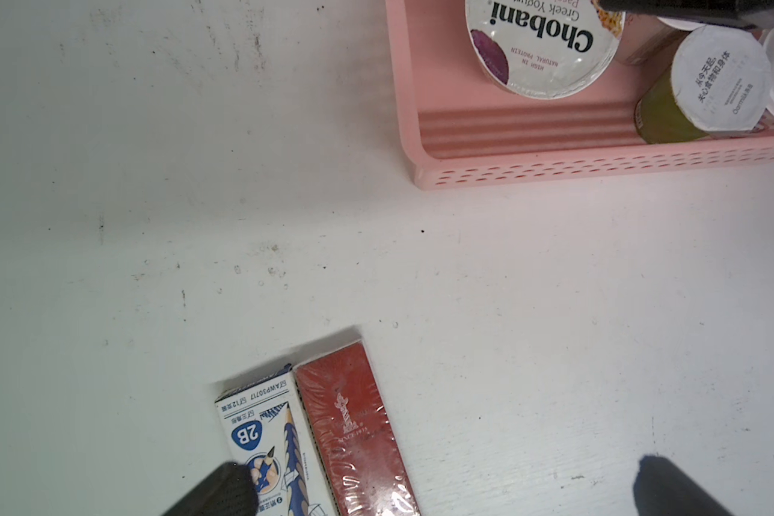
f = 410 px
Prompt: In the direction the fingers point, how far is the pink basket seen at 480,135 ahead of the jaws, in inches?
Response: 10.0 inches.

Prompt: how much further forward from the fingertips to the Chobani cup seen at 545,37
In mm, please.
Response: 204 millimeters.

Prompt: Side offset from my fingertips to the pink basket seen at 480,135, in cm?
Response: 2.6 centimeters right.

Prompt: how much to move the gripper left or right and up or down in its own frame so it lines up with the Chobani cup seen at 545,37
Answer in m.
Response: 0.058 meters right, then 0.084 meters up.

